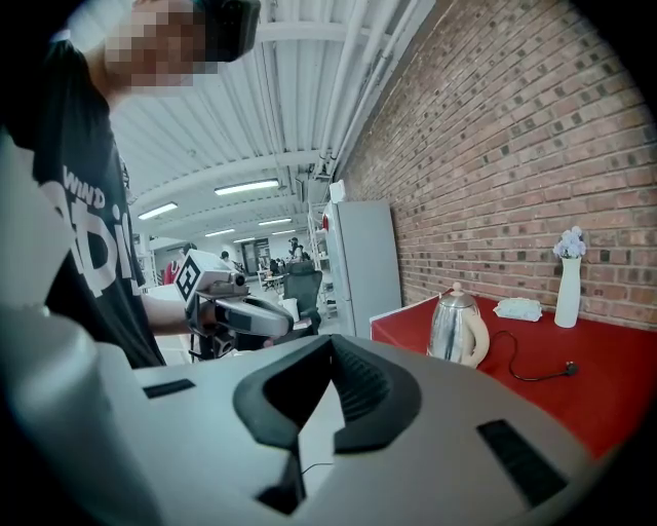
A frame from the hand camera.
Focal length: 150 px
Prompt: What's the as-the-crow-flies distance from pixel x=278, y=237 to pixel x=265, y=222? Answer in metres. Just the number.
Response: 0.59

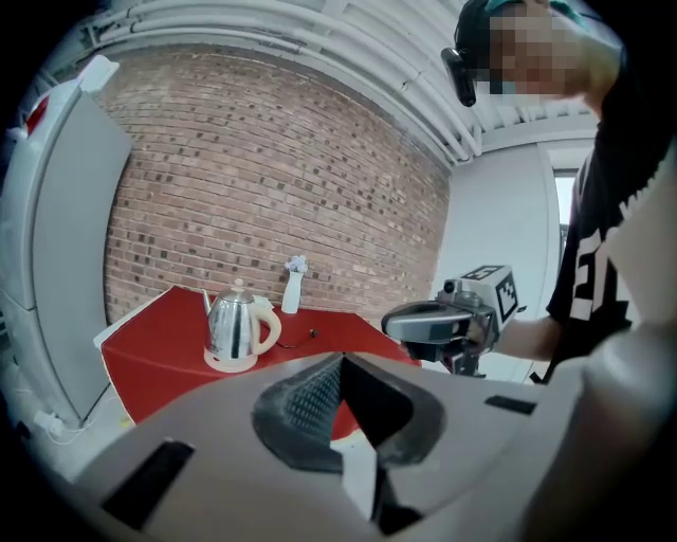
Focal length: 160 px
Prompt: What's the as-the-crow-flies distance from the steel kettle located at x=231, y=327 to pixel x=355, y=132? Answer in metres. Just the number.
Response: 1.43

